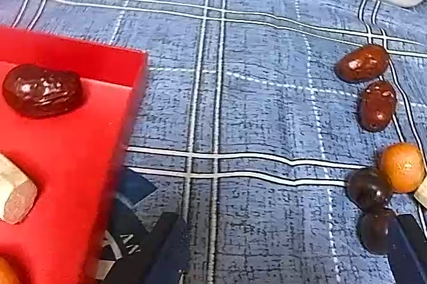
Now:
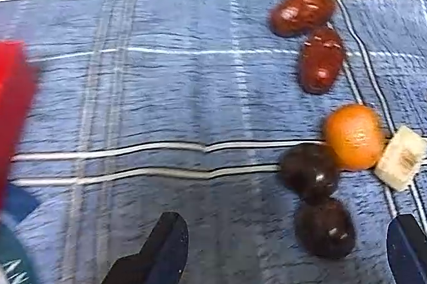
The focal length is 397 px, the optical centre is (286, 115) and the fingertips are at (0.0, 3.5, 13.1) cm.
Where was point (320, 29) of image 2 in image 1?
[377, 80]
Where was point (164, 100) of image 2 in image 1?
[257, 120]
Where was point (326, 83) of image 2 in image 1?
[382, 124]
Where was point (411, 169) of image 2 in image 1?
out of view
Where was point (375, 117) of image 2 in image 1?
[419, 153]
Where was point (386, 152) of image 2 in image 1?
[425, 181]
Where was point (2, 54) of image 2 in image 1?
[128, 61]
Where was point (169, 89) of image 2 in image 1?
[261, 111]
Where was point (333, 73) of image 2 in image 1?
[388, 117]
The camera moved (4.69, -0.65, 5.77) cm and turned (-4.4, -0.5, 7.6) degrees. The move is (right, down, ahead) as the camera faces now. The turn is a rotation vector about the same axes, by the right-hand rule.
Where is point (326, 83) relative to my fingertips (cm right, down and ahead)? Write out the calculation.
Match in image 1: (382, 124)
Lens distortion: small
Without the rotation = (382, 124) rotated by (4.4, 0.5, -7.6) degrees = (384, 80)
Shift in x = 384 − 326 = 58 px
Pixels from centre = 384 − 286 = 98 px
Depth = (focal length × move right − pixels from centre × move ahead) / shift = (397 × 4.69 − 98 × 5.77) / 58 = (1861.93 − 565.46) / 58 = 1296.47 / 58 = 22.4 cm
Right of the camera = (x − centre x) × depth / focal length = (326 − 286) × 22.4 / 397 = 2.3 cm
Down from the camera = (y − centre y) × depth / focal length = (83 − 115) × 22.4 / 397 = -1.8 cm
Offset = (right, down, depth) − fingertips = (2.3, -1.8, 22.4) − (0.0, 3.5, 13.1) = (2.3, -5.3, 9.3) cm
Between the fingers? no
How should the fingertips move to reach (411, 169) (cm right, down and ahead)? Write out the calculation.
Match in image 1: out of view, so can't triangulate
Estimated depth ≈ 18.3 cm
Right of the camera ≈ 6.0 cm
Down from the camera ≈ 2.6 cm
Offset = (right, down, depth) − fingertips = (6.0, 2.6, 18.3) − (0.0, 3.5, 13.1) = (6.0, -0.9, 5.2) cm
Between the fingers? no
